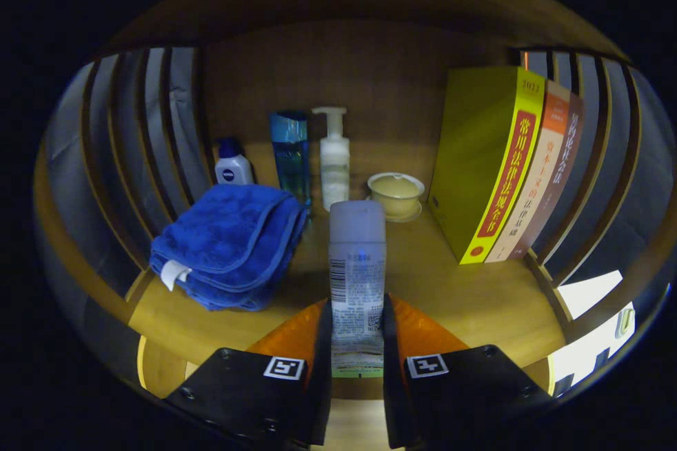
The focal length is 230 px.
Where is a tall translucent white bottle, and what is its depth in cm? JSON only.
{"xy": [357, 265], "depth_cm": 11.5}
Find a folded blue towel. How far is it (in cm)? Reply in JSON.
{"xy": [229, 244], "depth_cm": 20.1}
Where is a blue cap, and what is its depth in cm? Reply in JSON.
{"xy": [229, 147], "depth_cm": 31.5}
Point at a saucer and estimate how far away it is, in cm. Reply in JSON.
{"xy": [405, 218], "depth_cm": 33.6}
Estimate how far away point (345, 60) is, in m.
0.26
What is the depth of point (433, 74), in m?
0.26
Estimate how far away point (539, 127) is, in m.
0.15
